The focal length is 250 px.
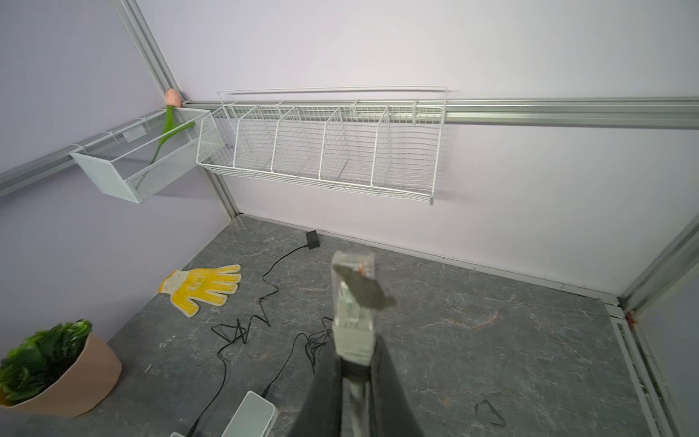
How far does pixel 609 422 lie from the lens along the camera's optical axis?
407 millimetres

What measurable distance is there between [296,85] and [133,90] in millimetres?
446

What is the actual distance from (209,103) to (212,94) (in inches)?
0.98

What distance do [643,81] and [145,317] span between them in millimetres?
1121

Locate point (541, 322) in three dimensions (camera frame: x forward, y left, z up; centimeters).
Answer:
(53.3, -40.9, -23.0)

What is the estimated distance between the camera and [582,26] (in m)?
0.35

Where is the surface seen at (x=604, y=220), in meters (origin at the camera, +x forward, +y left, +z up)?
(0.494, -0.507, -0.020)

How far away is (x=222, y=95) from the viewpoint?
66.0 centimetres

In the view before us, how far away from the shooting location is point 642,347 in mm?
507

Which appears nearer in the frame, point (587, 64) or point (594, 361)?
point (587, 64)

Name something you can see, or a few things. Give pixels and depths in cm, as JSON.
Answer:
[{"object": "white switch", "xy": [251, 414], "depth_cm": 45.2}]

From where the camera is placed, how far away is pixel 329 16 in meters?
0.46

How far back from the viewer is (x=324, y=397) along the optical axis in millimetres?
64

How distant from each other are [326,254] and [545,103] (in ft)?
1.96

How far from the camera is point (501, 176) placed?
1.713 ft

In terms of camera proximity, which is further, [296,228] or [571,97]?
[296,228]

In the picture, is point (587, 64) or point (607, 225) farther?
point (607, 225)

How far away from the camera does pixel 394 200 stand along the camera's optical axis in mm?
663
